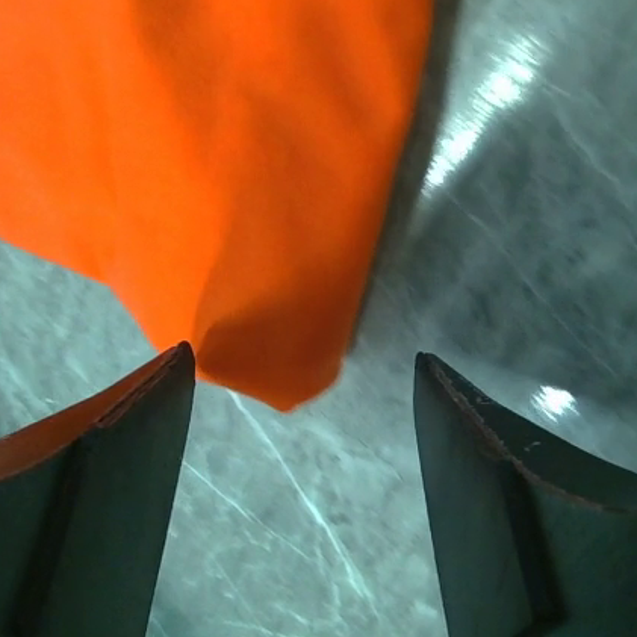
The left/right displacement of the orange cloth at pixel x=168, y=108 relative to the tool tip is 34 mm to the left.
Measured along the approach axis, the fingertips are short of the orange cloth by 48 mm.
